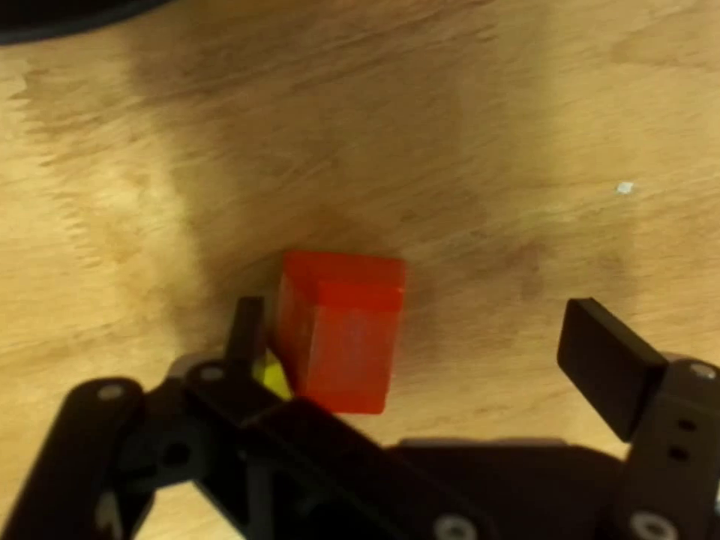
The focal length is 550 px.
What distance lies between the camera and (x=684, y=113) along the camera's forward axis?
17.7 centimetres

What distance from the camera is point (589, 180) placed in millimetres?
180

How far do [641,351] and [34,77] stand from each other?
0.556 feet

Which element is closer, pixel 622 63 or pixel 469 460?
pixel 469 460

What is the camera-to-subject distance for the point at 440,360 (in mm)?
195

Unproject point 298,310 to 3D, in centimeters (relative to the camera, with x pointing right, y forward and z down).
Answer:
(-1.7, 15.2, 1.1)

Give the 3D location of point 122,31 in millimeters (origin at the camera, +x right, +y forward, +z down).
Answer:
(-64, 144, -64)

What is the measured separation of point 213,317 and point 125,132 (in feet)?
0.206

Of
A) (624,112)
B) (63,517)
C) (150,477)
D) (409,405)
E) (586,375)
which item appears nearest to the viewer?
(63,517)

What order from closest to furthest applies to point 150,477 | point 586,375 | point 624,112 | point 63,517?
1. point 63,517
2. point 150,477
3. point 586,375
4. point 624,112

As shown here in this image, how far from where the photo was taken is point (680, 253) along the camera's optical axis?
0.638 feet

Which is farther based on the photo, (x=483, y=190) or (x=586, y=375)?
(x=483, y=190)

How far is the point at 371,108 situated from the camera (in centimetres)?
16.2

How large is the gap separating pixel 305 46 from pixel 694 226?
0.461ft

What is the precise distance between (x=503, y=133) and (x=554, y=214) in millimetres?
32

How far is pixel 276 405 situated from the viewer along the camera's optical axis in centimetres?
9.7

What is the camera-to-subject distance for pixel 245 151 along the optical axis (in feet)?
0.526

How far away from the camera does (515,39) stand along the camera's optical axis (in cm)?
16.1

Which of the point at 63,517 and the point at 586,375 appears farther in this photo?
the point at 586,375

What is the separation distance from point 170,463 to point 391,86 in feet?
0.380

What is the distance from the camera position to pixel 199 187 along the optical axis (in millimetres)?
162

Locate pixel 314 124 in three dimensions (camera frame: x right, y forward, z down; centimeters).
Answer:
(-1.3, 16.1, -4.3)

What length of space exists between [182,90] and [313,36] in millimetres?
39
